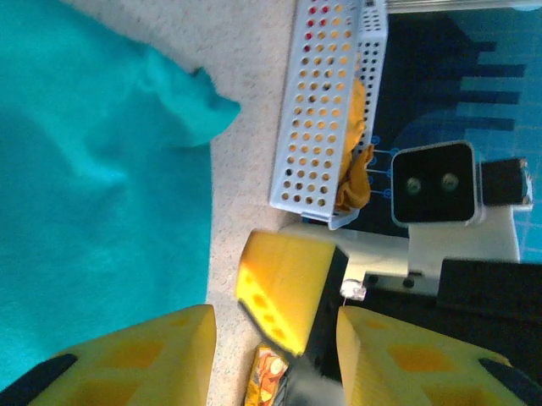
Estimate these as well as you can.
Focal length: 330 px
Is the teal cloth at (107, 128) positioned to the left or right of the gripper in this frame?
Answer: left
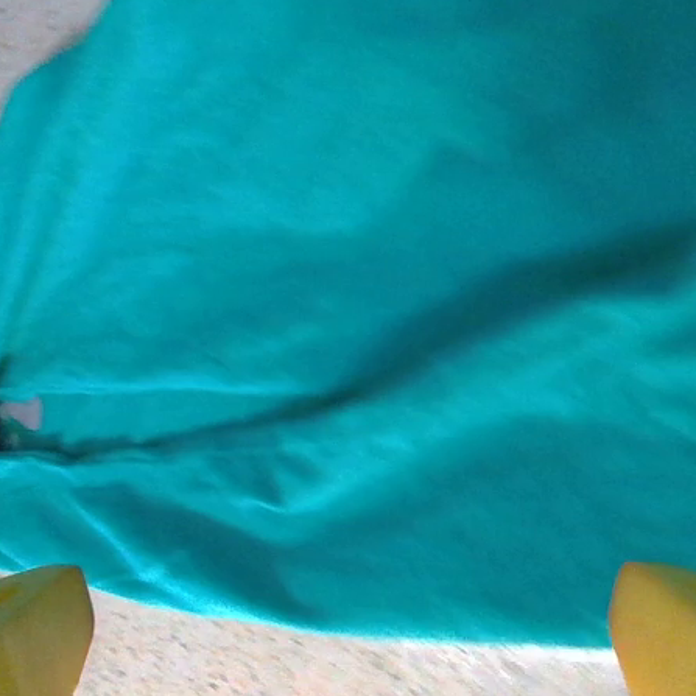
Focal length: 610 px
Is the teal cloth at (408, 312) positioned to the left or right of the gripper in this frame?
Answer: right
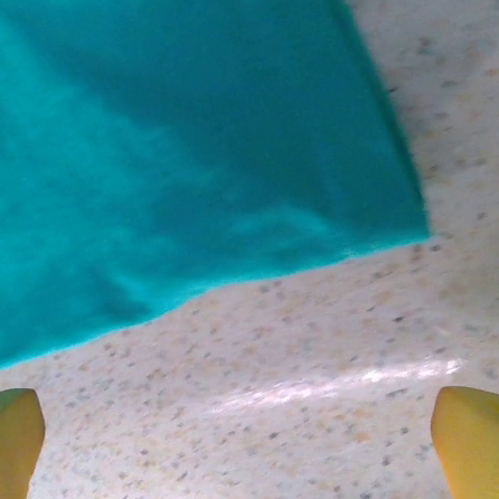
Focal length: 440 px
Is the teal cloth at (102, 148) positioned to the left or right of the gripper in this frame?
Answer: left
